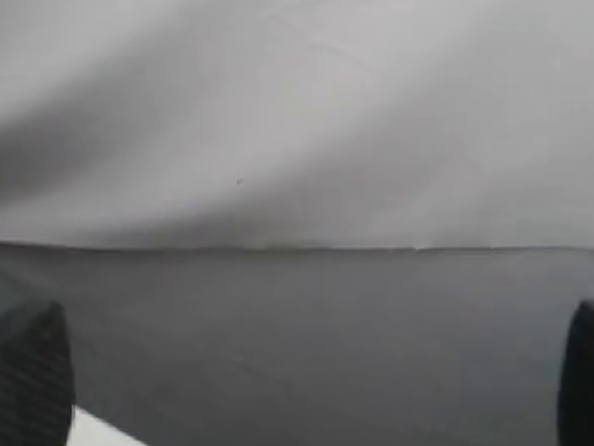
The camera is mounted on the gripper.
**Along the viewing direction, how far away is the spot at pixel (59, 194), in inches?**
35.1

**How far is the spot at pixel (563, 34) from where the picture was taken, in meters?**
0.611

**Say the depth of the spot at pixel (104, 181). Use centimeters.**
85.6

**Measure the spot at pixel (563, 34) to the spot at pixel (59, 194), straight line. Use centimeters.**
54.8

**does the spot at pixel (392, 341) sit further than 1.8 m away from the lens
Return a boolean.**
false

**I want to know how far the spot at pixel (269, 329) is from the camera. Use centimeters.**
87.0

